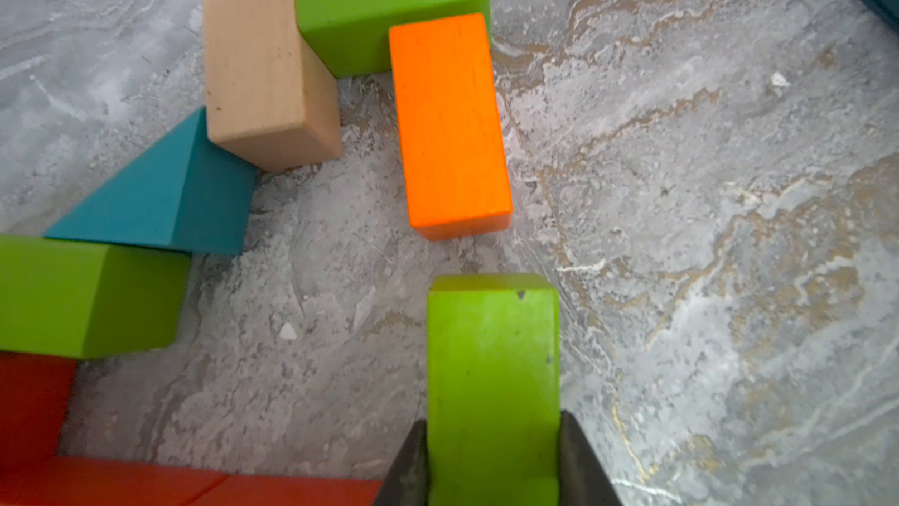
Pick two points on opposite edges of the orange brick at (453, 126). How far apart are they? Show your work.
Physical span ≈ 2.9 cm
Edge pixels: (399, 135), (500, 120)
Span in pixels = √((500 - 399)² + (135 - 120)²) = 102 px
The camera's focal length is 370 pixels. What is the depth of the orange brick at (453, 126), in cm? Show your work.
Distance = focal length · physical span / span in pixels = 370 · 2.9 / 102 = 10.5 cm
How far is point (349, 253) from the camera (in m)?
0.132
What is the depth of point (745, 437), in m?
0.122
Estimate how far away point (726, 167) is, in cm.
13.6
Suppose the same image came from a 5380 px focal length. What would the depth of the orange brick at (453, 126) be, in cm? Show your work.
Distance = focal length · physical span / span in pixels = 5380 · 2.9 / 102 = 153.0 cm
